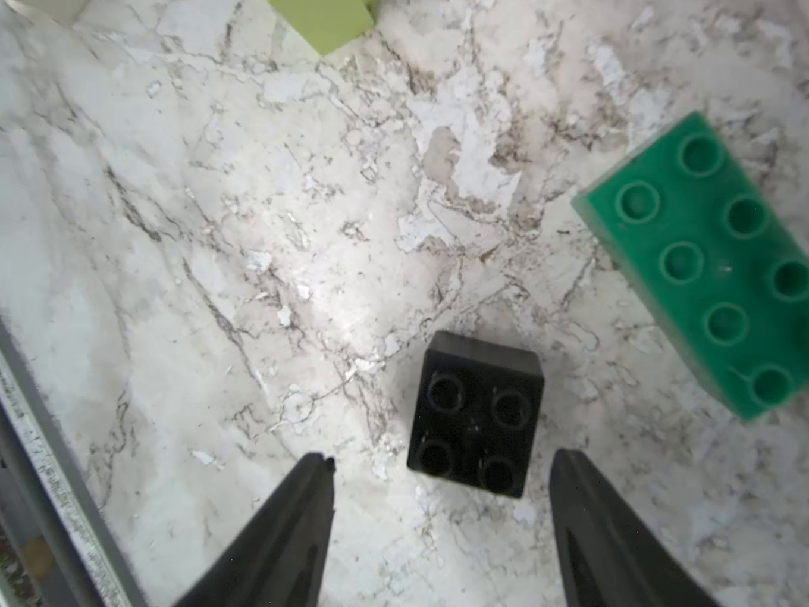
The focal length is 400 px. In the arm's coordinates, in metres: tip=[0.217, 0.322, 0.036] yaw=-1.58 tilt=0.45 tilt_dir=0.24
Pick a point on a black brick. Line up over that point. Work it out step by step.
Black brick: at (475, 409)
Where the gripper would land: (437, 463)
Offset right in the picture ≈ 0.010 m
Offset up in the picture ≈ 0.013 m
Picture right, in the arm's axes = (cos(yaw), sin(yaw)) = (cos(-1.58), sin(-1.58)) = (-0.009, -1.000)
Picture up, in the arm's axes = (-sin(yaw), cos(yaw)) = (1.000, -0.009)
Move = offset right × picture right + offset up × picture up = 0.010 × (-0.009, -1.000) + 0.013 × (1.000, -0.009) = (0.013, -0.010) m
Target = tip + move = (0.217, 0.322) + (0.013, -0.010) = (0.230, 0.312) m
Distance to move = √(0.013² + (-0.010)²) = 0.016 m
Lined up before the move (within 0.02 m)? 0.016 < 0.02, so yes
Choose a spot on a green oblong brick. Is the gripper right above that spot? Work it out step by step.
Green oblong brick: at (723, 268)
Where the gripper would land: (437, 463)
Offset right in the picture ≈ 0.068 m
Offset up in the picture ≈ 0.048 m
Picture right, in the arm's axes = (cos(yaw), sin(yaw)) = (cos(-1.58), sin(-1.58)) = (-0.009, -1.000)
Picture up, in the arm's axes = (-sin(yaw), cos(yaw)) = (1.000, -0.009)
Move = offset right × picture right + offset up × picture up = 0.068 × (-0.009, -1.000) + 0.048 × (1.000, -0.009) = (0.047, -0.068) m
Target = tip + move = (0.217, 0.322) + (0.047, -0.068) = (0.264, 0.254) m
Distance to move = √(0.047² + (-0.068)²) = 0.083 m
Lined up (within 0.02 m)? 0.083 ≥ 0.02, so no
